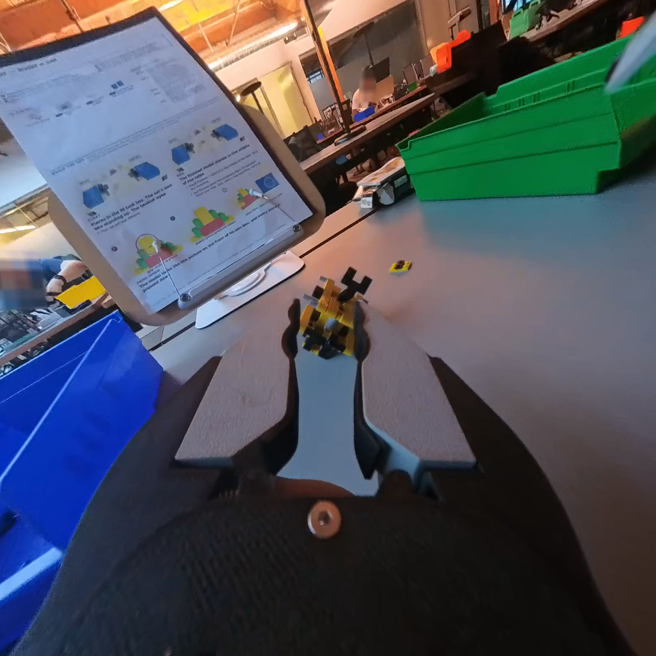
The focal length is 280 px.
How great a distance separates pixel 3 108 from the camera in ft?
1.26

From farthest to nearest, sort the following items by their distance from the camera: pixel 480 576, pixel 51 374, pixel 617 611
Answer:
1. pixel 51 374
2. pixel 617 611
3. pixel 480 576

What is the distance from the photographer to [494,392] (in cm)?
17.8

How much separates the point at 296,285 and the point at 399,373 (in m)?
0.38

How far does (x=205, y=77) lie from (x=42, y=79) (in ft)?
0.75

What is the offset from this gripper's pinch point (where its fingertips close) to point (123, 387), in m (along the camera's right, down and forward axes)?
(-0.215, 0.078, 0.137)

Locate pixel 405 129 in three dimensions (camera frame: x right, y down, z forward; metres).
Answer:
(0.519, -1.336, 1.854)

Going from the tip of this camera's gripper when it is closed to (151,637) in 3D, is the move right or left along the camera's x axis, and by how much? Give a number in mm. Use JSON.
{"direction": "left", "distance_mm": 24}

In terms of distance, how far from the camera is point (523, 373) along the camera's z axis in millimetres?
179

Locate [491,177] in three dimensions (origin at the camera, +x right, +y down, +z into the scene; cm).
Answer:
(21.7, -19.9, 36.5)

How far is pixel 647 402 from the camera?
140mm

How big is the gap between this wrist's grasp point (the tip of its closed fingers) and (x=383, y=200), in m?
0.48

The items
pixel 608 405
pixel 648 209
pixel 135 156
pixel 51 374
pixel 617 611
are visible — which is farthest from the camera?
pixel 135 156

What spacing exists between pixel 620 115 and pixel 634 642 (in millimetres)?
361

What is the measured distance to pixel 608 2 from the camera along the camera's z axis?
7.334 feet

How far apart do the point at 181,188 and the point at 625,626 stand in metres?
0.54

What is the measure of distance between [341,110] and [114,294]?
2.13 meters

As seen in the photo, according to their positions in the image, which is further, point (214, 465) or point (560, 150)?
point (560, 150)

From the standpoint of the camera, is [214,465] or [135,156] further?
[135,156]

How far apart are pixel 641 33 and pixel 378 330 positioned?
304mm

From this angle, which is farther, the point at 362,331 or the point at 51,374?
the point at 51,374

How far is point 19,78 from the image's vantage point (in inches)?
15.74

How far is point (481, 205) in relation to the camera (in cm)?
39.1

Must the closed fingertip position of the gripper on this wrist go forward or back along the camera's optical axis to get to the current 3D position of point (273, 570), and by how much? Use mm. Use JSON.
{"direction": "back", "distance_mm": 108}

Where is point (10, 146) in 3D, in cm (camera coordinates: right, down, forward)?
(-513.3, -294.4, 445.3)

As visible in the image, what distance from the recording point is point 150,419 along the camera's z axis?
0.07 meters

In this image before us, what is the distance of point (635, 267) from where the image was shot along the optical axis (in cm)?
20.5
